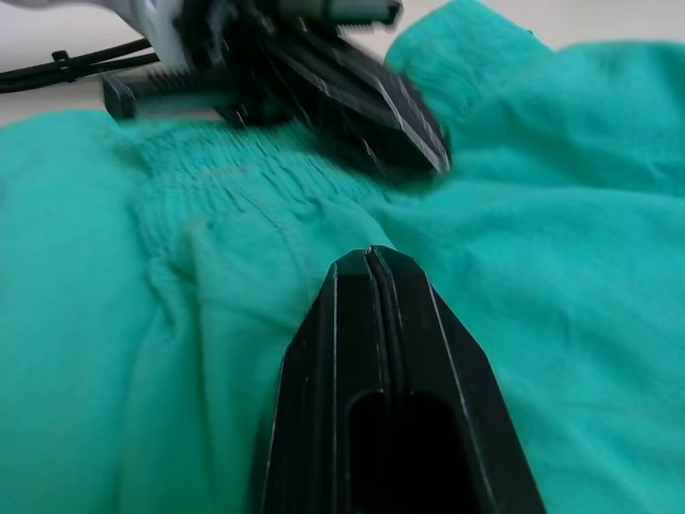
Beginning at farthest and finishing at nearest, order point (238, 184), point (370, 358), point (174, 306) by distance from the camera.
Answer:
point (238, 184)
point (174, 306)
point (370, 358)

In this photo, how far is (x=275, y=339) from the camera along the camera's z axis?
82 millimetres

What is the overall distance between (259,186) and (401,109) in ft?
0.157

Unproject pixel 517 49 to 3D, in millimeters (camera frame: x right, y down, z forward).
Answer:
(62, -72, 147)

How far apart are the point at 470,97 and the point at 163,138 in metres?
0.107

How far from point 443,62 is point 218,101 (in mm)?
82

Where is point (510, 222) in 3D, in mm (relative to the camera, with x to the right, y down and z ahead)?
(43, -8, 108)

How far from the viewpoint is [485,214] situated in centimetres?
11.1

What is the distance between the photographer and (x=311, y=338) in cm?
6.5

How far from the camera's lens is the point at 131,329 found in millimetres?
91

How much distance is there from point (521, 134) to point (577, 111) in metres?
0.016

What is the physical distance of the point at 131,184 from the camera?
0.134m

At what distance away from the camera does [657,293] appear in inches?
3.64

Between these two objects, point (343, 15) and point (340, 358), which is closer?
point (340, 358)

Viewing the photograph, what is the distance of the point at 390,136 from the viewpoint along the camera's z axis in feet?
0.380

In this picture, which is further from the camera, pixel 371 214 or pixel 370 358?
pixel 371 214

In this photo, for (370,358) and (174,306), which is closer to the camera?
(370,358)

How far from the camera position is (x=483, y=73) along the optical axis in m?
0.145

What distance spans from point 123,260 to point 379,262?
68 mm

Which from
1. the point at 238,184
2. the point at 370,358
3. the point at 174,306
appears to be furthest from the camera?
the point at 238,184

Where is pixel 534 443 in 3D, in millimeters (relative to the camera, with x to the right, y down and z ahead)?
(34, 33, 73)

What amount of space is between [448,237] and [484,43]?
0.088 m

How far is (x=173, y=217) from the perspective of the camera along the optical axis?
11.7 cm
